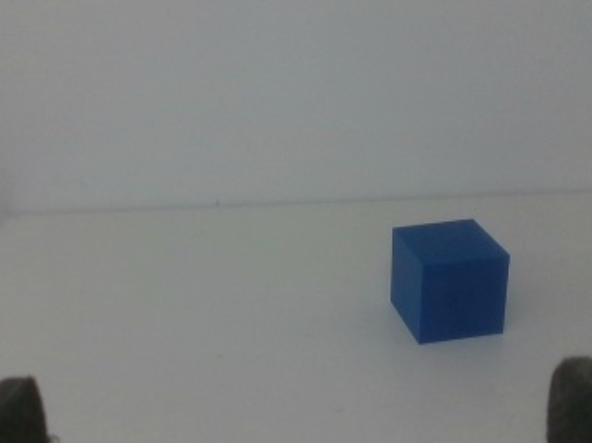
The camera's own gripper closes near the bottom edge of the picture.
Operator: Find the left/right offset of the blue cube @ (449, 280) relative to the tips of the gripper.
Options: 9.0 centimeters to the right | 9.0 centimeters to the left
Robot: 9.0 centimeters to the right
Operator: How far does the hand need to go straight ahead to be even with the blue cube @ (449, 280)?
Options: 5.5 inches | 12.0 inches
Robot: 12.0 inches
